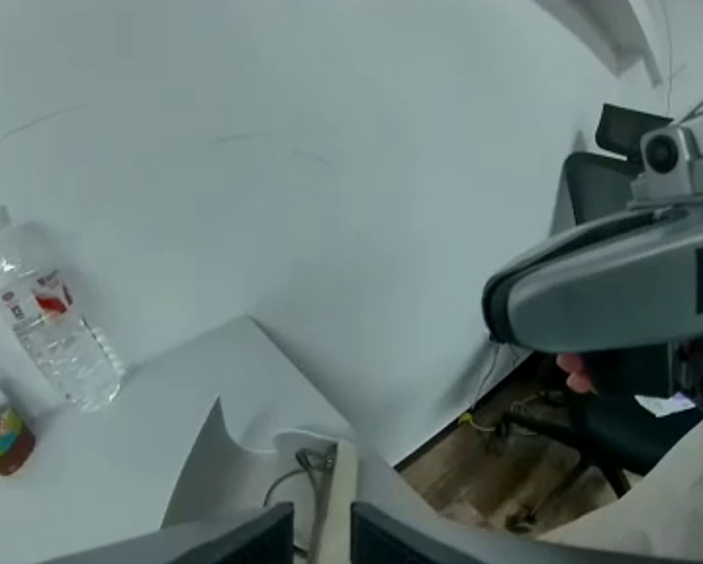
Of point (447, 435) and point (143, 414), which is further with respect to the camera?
point (447, 435)

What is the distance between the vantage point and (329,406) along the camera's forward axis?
0.24 metres

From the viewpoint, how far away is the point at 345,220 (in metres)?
0.45

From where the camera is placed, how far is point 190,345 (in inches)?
13.45

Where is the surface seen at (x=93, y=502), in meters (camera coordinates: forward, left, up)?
(0.150, 0.223, -0.176)

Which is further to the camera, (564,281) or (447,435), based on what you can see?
(447,435)

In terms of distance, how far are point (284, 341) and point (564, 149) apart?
916mm

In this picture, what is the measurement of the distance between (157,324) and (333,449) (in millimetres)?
281

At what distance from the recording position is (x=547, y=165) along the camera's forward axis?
0.72m

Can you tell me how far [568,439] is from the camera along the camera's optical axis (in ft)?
1.98

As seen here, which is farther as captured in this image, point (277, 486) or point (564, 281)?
point (277, 486)

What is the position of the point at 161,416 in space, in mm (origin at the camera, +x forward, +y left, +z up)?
(238, 191, -127)

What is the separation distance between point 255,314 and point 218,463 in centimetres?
26.3

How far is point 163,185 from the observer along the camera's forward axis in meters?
0.29

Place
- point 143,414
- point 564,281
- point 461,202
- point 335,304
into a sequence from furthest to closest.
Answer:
point 461,202 > point 335,304 > point 143,414 > point 564,281

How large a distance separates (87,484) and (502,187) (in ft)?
2.73

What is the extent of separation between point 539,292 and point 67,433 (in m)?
0.42

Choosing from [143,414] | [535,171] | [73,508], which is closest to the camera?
[73,508]

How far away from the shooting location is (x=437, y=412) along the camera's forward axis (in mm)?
743

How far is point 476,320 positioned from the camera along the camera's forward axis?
71.6 centimetres

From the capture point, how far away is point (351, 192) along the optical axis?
44.0 centimetres

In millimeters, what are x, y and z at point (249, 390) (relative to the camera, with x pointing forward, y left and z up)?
(264, 100, -104)

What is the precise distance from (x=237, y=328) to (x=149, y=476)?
21.5 centimetres
